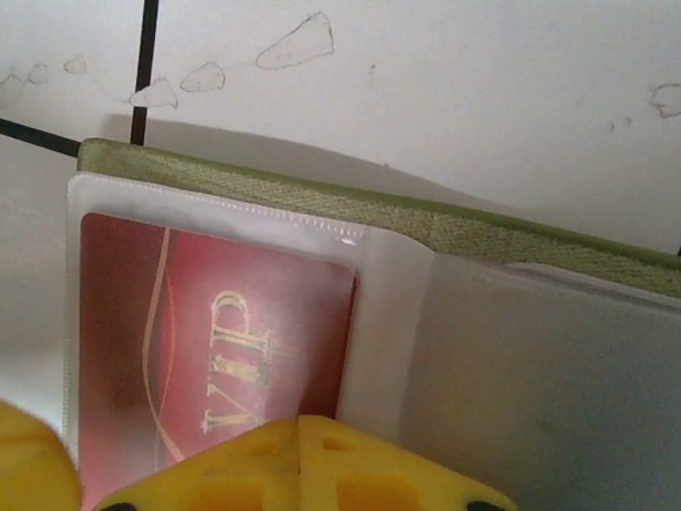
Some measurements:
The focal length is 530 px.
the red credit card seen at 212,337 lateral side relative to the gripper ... left
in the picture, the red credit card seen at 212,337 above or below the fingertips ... above
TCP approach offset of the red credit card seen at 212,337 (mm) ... 12
